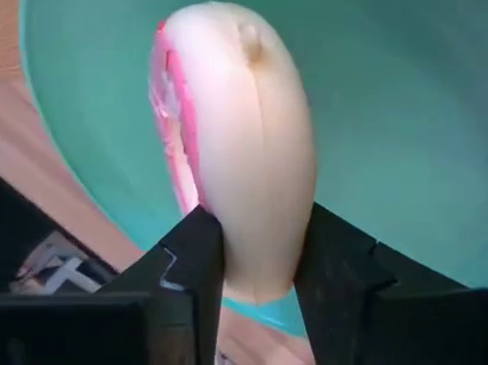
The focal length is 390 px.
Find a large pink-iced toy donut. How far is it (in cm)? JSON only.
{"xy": [229, 100], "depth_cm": 7.8}
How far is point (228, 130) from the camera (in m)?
0.077
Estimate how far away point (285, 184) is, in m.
0.079
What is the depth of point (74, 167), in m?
0.174
